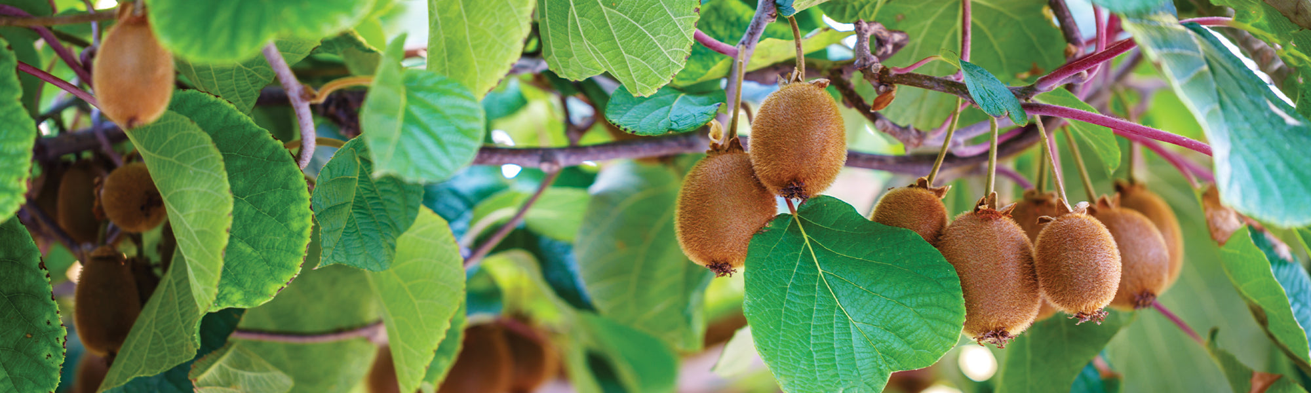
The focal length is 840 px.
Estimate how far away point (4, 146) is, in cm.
30.1
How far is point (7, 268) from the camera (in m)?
0.384
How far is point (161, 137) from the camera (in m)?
0.351
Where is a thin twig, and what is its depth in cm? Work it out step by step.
Position in the image: (295, 101)
Opposite edges: (271, 42), (308, 165)
Apparent size = sqrt((308 - 271)^2 + (165 - 42)^2) = 128 px
Physical size ≈ 5.8 cm
Depth = focal length * physical size / apparent size = 840 * 5.8 / 128 = 38.1 cm
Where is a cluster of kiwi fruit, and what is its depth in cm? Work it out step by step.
Position in the image: (760, 174)
Opposite edges: (684, 253), (831, 98)
Apparent size = sqrt((831 - 684)^2 + (253 - 98)^2) = 214 px
Physical size ≈ 9.6 cm
Depth = focal length * physical size / apparent size = 840 * 9.6 / 214 = 37.7 cm
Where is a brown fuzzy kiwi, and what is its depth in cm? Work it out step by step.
Position in the image: (992, 272)
Opposite edges: (979, 199), (1008, 340)
Apparent size = sqrt((1008 - 979)^2 + (340 - 199)^2) = 144 px
Physical size ≈ 6.5 cm
Depth = focal length * physical size / apparent size = 840 * 6.5 / 144 = 37.9 cm
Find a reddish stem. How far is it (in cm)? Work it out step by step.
Position in the image: (1117, 124)
Opposite edges: (1024, 103), (1210, 148)
Apparent size = sqrt((1210 - 1024)^2 + (148 - 103)^2) = 191 px
Physical size ≈ 8.5 cm
Depth = focal length * physical size / apparent size = 840 * 8.5 / 191 = 37.4 cm
